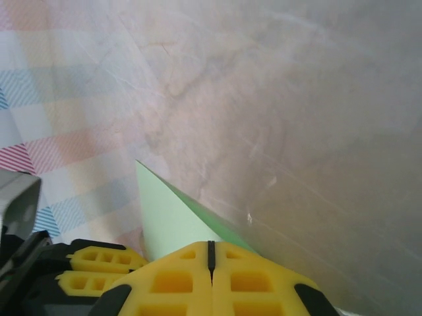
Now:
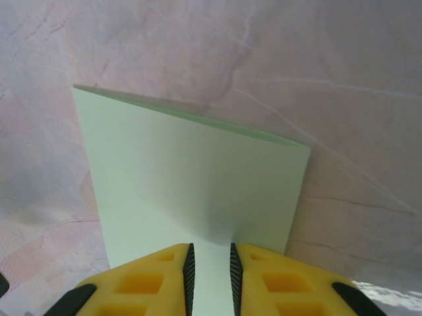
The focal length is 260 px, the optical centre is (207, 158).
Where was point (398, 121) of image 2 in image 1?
[284, 251]
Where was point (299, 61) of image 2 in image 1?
[230, 196]
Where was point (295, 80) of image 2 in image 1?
[229, 206]
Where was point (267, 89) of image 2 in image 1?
[217, 205]
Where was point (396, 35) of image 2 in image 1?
[273, 201]
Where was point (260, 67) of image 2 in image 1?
[212, 192]
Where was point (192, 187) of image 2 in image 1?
hidden
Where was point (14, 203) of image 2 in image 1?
[96, 220]
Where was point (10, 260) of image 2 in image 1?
hidden
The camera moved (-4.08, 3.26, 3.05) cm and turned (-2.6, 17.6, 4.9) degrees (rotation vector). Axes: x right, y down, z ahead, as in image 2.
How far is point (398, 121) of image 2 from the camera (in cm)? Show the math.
Same point in image 1: (284, 251)
Lens distortion: small
Without the rotation = (284, 251) rotated by (2.6, -17.6, -4.9) degrees = (208, 231)
Shift in x = 208 - 398 = -190 px
Pixels from centre = 208 - 207 = 1 px
Depth = (focal length * move right - pixels from centre * move ahead) / shift = (260 * (-4.08) - 1 * 3.05) / (-190) = (-1060.8 - 3.05) / (-190) = -1063.85 / (-190) = 5.6 cm
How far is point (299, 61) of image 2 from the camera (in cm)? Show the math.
Same point in image 1: (230, 196)
Lens distortion: small
Without the rotation = (230, 196) rotated by (2.6, -17.6, -4.9) degrees = (152, 186)
Shift in x = 152 - 299 = -147 px
Pixels from centre = 152 - 207 = -55 px
Depth = (focal length * move right - pixels from centre * move ahead) / shift = (260 * (-4.08) - (-55) * 3.05) / (-147) = (-1060.8 - (-167.75)) / (-147) = -893.05 / (-147) = 6.1 cm
